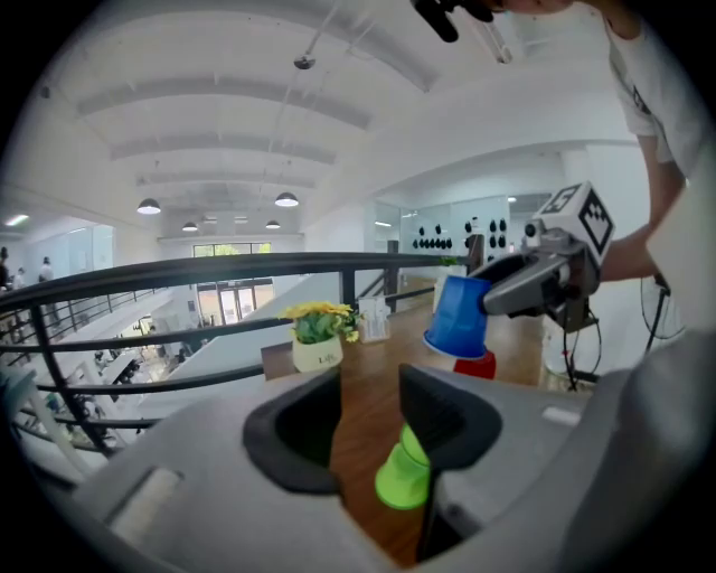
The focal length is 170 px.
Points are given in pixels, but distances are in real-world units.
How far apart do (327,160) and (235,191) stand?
289.4 centimetres

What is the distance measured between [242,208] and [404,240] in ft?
16.955

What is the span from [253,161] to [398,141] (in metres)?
3.325

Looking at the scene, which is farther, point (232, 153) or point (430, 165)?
point (232, 153)

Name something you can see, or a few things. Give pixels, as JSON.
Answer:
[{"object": "green cup", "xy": [404, 471]}]

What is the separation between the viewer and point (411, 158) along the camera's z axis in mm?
2064

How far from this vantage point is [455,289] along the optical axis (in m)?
0.157

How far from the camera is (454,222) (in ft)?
11.511

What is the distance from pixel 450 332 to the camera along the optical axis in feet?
0.500

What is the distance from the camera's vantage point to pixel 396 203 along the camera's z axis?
405.1cm

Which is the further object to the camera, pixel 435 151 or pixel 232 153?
pixel 232 153

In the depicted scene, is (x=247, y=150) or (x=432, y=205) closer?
(x=247, y=150)

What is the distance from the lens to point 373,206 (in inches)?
137.32

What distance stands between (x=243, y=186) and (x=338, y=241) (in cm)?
322.9

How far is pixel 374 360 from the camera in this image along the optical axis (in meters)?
0.427

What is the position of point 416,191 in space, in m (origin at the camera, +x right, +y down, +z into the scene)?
(1.159, -2.096, 3.481)

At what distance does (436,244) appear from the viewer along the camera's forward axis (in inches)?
153.24

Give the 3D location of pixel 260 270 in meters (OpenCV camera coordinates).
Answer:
(-0.337, -0.043, 0.486)
